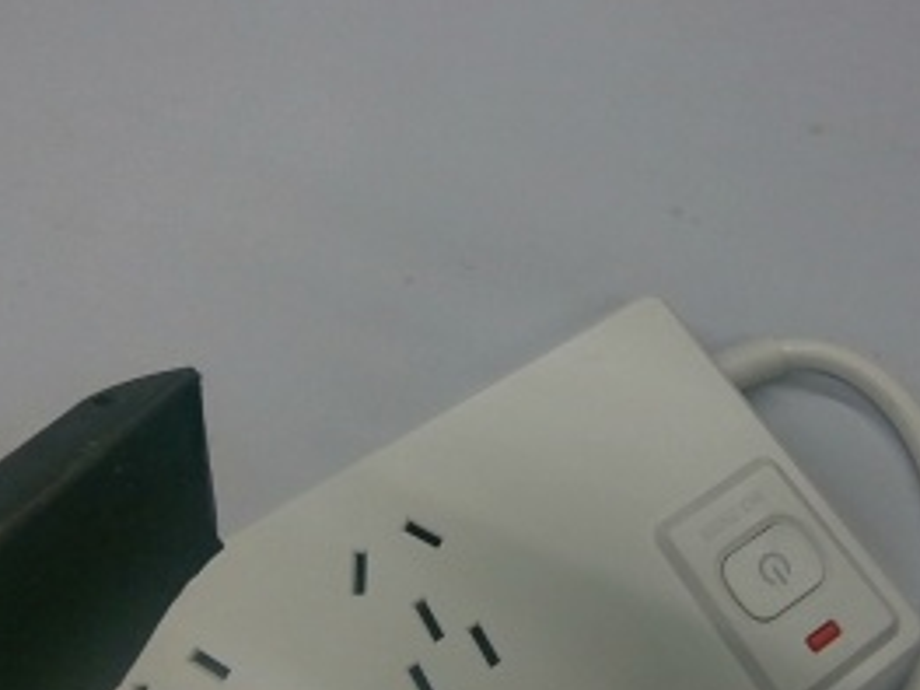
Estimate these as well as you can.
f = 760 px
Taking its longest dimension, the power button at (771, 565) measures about 0.7 in.
